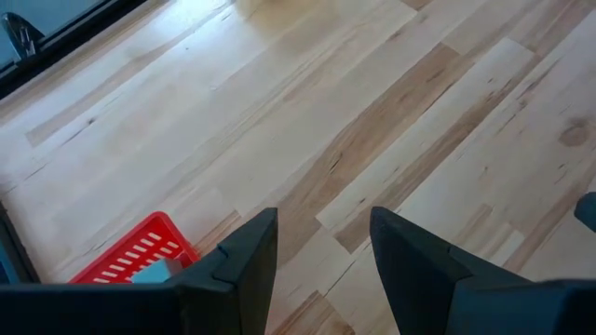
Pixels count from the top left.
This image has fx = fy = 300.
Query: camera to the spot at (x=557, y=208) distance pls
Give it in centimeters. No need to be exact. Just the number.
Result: 25
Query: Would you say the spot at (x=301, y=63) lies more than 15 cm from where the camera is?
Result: Yes
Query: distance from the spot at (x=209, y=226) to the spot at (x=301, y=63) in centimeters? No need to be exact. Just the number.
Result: 20
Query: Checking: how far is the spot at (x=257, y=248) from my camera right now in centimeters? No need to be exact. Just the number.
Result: 7
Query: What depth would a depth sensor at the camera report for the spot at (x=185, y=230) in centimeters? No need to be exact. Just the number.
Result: 28
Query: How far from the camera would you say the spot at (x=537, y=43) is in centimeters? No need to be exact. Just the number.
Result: 31
